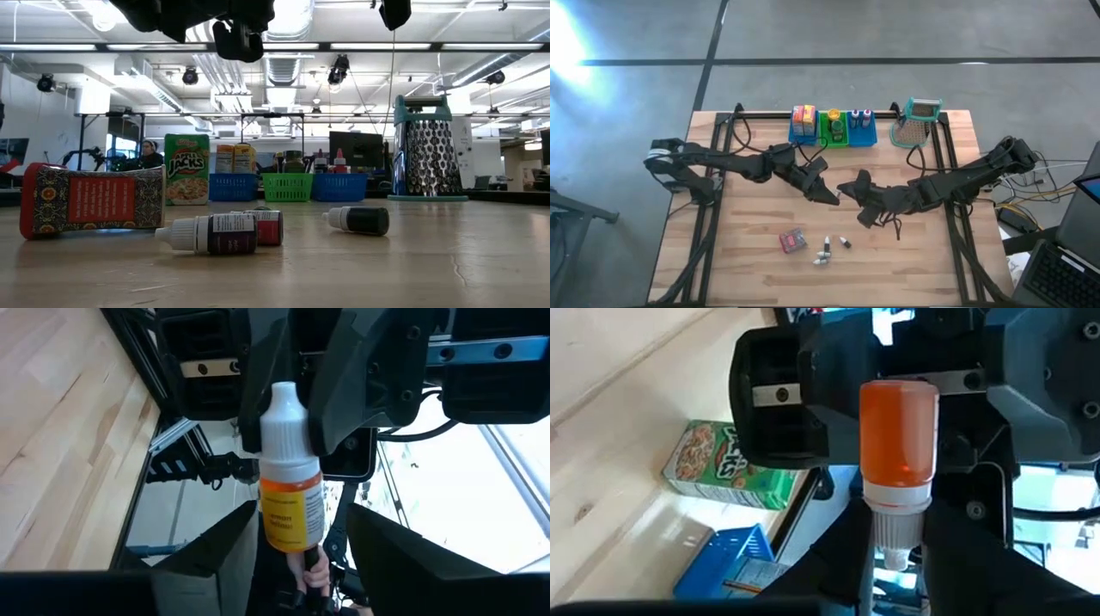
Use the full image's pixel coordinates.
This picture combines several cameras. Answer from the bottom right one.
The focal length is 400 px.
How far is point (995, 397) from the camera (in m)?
0.106
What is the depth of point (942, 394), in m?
0.154
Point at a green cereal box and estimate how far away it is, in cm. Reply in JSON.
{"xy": [728, 460], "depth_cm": 38.7}
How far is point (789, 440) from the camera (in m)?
0.180
